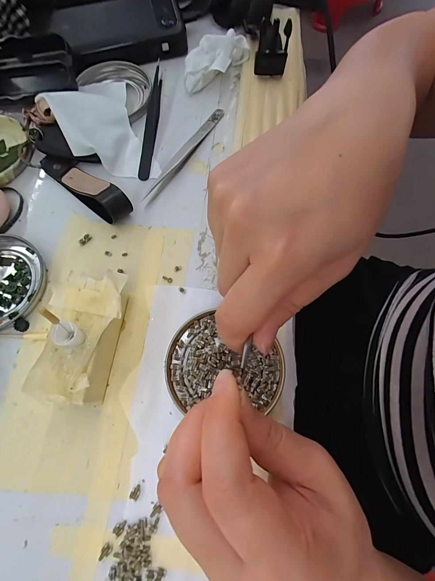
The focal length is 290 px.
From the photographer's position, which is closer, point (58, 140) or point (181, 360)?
point (181, 360)

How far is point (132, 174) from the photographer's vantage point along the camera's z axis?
262mm

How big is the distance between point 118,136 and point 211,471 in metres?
0.279

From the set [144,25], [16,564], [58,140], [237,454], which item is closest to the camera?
[237,454]

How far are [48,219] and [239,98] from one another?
21.5 cm

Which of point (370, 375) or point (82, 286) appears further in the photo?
point (370, 375)

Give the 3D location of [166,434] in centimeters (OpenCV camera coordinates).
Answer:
(-3.4, 9.6, 20.0)

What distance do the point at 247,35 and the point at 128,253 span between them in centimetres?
26.7

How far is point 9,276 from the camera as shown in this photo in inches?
9.19

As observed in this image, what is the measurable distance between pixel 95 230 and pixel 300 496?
0.750ft

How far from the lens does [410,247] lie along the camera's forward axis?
0.411 meters

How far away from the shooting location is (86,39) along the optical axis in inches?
11.24

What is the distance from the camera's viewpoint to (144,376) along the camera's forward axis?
20.8 centimetres

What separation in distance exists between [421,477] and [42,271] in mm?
346

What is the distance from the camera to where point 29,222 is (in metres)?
0.251

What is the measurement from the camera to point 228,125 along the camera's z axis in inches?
11.00

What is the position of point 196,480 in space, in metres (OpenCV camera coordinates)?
(-0.008, 0.071, 0.113)

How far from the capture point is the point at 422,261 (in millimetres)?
410

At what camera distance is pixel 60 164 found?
0.851 ft

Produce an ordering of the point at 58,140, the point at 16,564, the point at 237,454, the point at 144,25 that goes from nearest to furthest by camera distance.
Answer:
1. the point at 237,454
2. the point at 16,564
3. the point at 58,140
4. the point at 144,25

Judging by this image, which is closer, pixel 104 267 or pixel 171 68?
pixel 104 267

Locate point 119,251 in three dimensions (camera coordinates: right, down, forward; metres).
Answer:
(-0.081, -0.033, 0.241)
